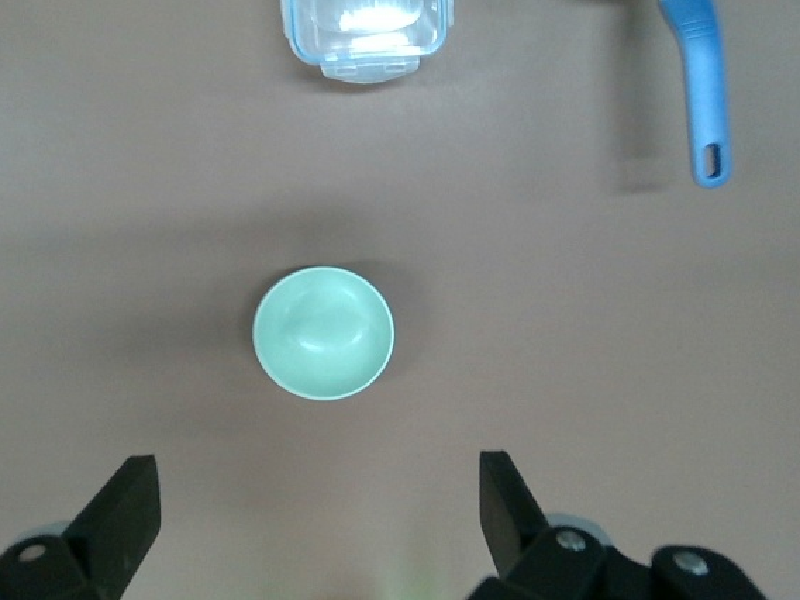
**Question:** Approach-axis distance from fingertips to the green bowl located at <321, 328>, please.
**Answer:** 399 millimeters from the fingertips.

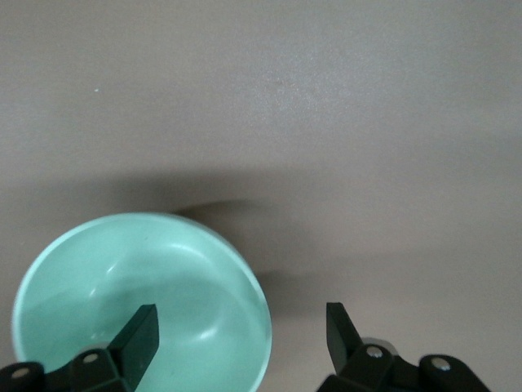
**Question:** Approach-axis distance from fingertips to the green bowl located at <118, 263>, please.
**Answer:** 37 millimeters from the fingertips.

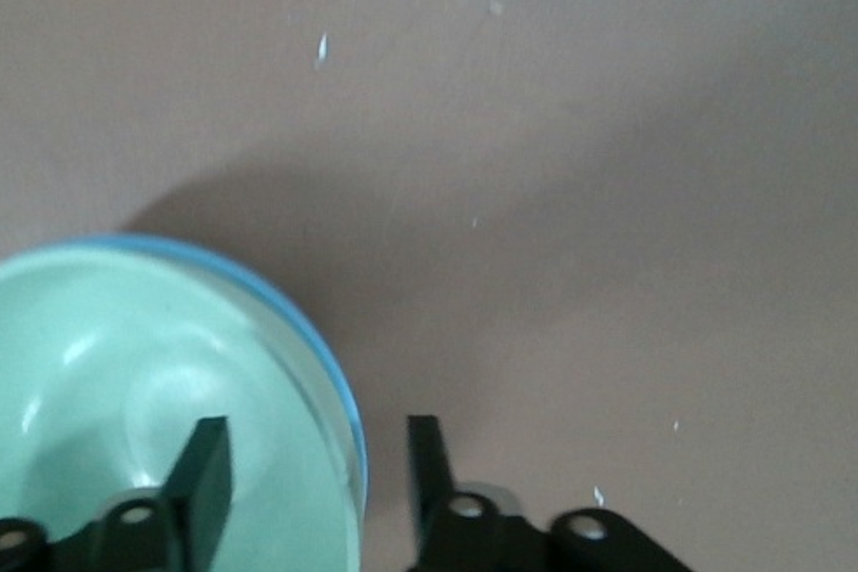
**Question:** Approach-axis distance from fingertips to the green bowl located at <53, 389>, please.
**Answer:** 45 millimeters from the fingertips.

